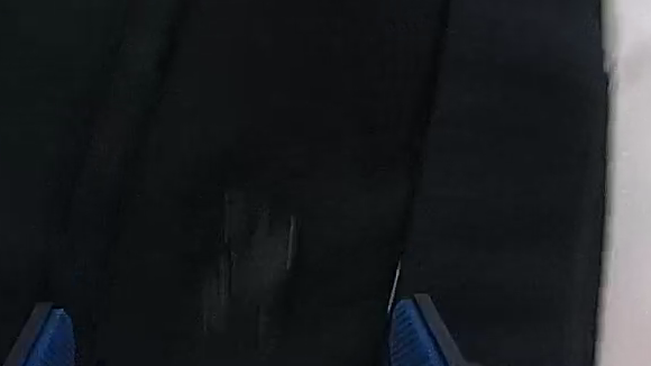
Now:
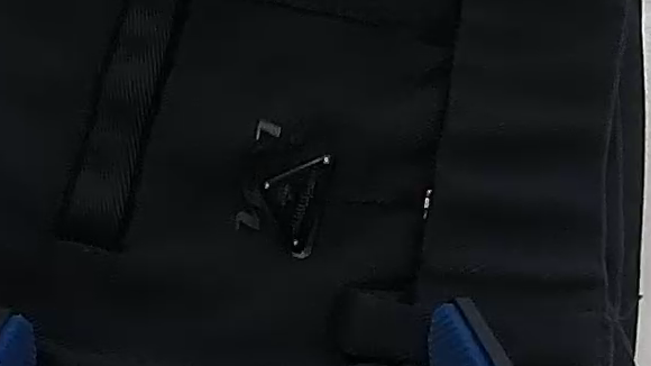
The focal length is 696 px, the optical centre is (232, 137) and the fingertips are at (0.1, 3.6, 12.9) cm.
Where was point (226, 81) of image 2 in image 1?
[200, 168]
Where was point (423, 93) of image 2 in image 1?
[393, 182]
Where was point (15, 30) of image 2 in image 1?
out of view
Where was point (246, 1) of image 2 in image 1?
[221, 92]
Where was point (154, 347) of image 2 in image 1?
out of view
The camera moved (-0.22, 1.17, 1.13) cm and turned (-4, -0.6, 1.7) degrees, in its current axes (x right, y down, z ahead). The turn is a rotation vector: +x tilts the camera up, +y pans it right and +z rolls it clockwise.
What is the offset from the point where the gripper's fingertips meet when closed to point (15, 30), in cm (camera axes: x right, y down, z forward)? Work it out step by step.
In image 1: out of view, so can't triangulate
Estimated depth: about 14.8 cm
Right of the camera: about -4.8 cm
Down from the camera: about -2.4 cm
Offset = (right, down, depth) - fingertips = (-4.8, -2.4, 14.8) - (0.1, 3.6, 12.9) = (-4.9, -6.0, 1.9) cm
Is that point where the fingertips would close? no
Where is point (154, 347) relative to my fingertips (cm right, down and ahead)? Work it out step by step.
In image 1: out of view, so can't triangulate
Estimated depth: about 12.5 cm
Right of the camera: about -1.5 cm
Down from the camera: about 3.9 cm
Offset = (right, down, depth) - fingertips = (-1.5, 3.9, 12.5) - (0.1, 3.6, 12.9) = (-1.6, 0.3, -0.4) cm
Is that point where the fingertips would close? yes
